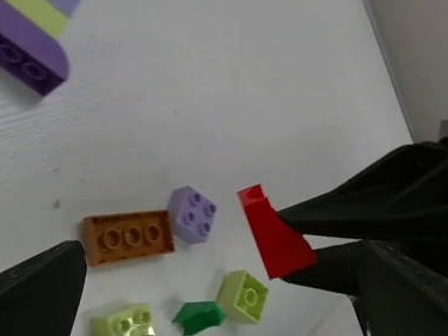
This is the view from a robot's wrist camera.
Operator: Name the side of the orange brick at 130,234 where the yellow-green brick at 241,299 isn't, right or left.
Robot: left
Operator: If the photo is cropped starting at the lower edge, would the yellow-green brick at 241,299 be removed before the orange brick at 130,234?
Robot: yes
Operator: Does the left half of the photo contain less or more of the orange brick at 130,234 than the right half?
Robot: more
